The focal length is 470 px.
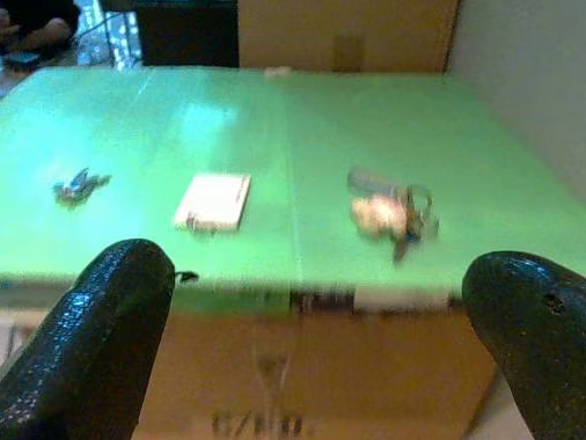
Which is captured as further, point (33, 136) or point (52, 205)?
point (33, 136)

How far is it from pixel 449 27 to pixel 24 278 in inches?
26.64

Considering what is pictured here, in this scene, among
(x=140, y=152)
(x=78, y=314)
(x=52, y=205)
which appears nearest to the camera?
(x=78, y=314)

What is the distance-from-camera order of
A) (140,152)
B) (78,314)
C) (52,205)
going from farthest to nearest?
(140,152)
(52,205)
(78,314)

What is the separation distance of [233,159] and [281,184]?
2.62 inches

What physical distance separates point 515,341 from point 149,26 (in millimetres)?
1085

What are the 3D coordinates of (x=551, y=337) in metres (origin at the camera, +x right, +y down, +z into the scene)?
(0.042, 0.019, 0.075)

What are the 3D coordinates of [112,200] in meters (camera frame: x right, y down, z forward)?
(-0.148, -0.016, 0.380)

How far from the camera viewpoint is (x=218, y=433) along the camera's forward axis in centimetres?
56.8

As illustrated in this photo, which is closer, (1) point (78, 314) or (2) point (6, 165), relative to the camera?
(1) point (78, 314)

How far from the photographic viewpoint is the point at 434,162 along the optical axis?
1.535 feet

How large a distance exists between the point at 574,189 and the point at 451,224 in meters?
0.157

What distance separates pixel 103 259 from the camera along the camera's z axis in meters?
0.086

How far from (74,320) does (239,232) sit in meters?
0.286

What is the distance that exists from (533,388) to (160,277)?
72 mm

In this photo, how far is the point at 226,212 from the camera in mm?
368

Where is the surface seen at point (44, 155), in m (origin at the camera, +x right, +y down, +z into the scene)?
(-0.239, -0.062, 0.444)

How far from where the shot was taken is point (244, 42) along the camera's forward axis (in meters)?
0.701

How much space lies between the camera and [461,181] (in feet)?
1.440

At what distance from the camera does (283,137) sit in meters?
0.503

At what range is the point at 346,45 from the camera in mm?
712

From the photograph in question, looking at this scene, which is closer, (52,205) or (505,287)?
(505,287)

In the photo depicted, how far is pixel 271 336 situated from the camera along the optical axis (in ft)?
1.492
